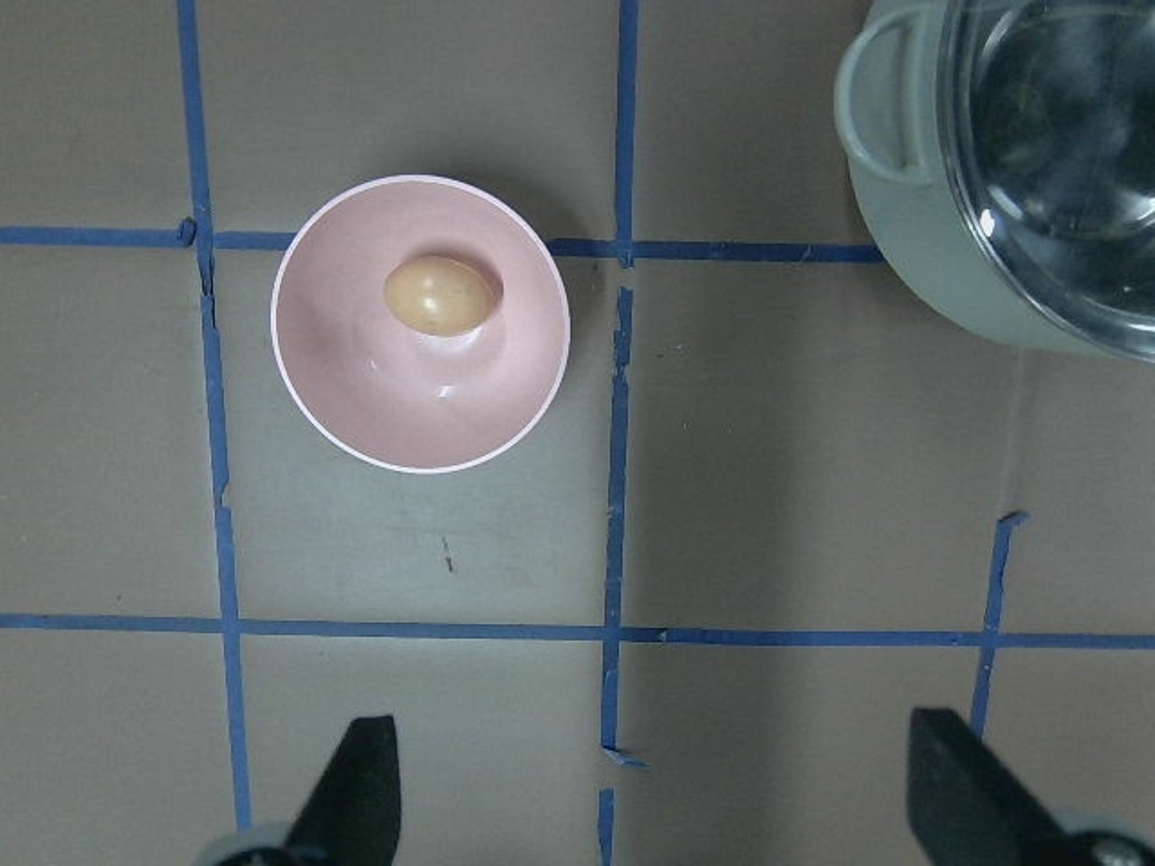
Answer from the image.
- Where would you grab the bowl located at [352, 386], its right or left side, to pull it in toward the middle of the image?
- right
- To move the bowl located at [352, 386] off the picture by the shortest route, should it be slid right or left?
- left
